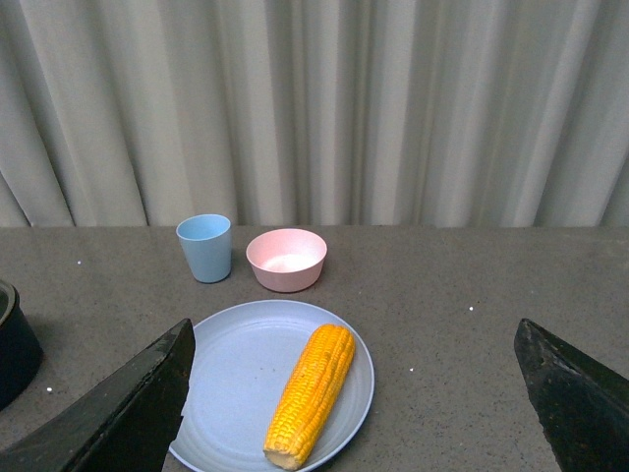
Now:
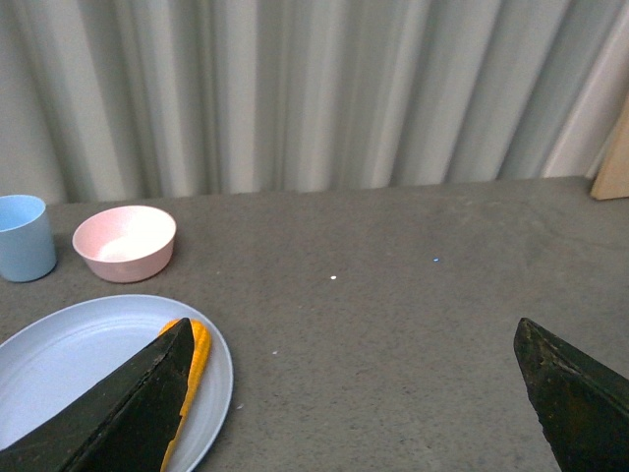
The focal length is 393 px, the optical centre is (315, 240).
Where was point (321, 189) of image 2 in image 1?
[460, 225]
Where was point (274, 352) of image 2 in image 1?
[411, 369]
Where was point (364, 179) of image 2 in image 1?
[505, 218]
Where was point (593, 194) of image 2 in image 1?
out of view
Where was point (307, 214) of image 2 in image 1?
[445, 248]
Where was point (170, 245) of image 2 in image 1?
[321, 263]
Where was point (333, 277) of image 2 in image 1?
[471, 308]
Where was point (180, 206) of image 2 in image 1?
[327, 233]
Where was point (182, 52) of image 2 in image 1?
[342, 101]
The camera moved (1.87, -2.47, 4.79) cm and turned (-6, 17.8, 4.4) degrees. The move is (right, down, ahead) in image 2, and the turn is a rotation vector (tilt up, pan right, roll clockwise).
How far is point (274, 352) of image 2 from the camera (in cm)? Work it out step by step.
Match in image 1: (411, 369)
Lens distortion: small
With the camera's turn undone = (411, 369) rotated by (6, -17.8, -4.4) degrees = (294, 319)
Shift in y = 319 − 352 = -33 px
Pixels from centre = 319 − 240 = 79 px
Depth = (focal length × move down − pixels from centre × move ahead) / shift = (393 × (-2.47) − 79 × 4.79) / (-33) = (-970.71 − 378.41) / (-33) = -1349.12 / (-33) = 40.9 cm
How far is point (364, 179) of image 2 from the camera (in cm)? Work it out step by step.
Match in image 1: (505, 218)
Lens distortion: small
With the camera's turn undone = (505, 218) rotated by (6, -17.8, -4.4) degrees = (368, 171)
Shift in y = 171 − 179 = -8 px, too small to triangulate
Depth by eye ≈ 74.7 cm
